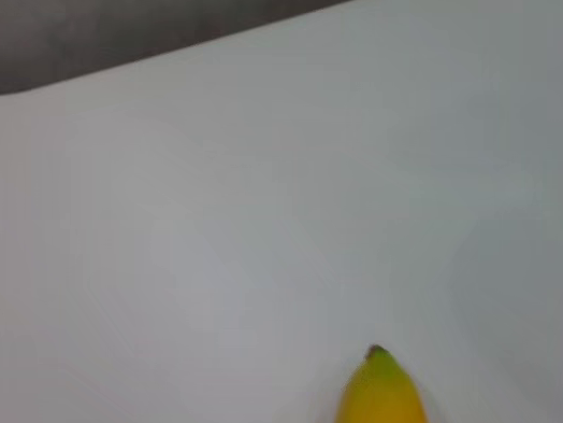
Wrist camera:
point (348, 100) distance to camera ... 15.3 in
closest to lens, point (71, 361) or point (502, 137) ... point (71, 361)
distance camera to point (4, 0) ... 13.6 in
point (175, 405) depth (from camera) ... 10.8 in
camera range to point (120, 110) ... 14.4 in
